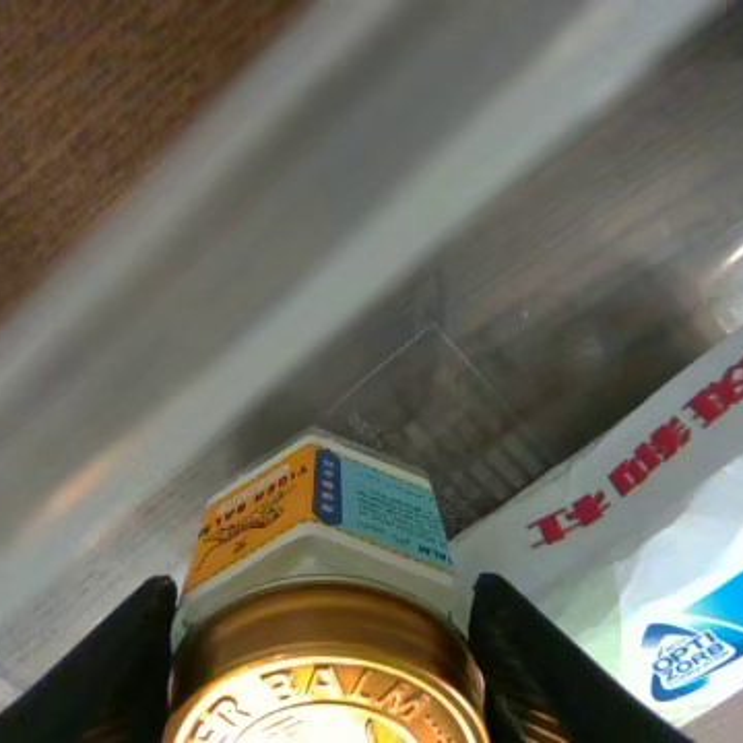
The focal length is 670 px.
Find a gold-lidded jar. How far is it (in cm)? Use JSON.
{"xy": [327, 661], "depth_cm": 7.0}
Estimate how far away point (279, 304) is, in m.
0.120
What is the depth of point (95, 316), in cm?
12.0
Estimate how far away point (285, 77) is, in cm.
10.6
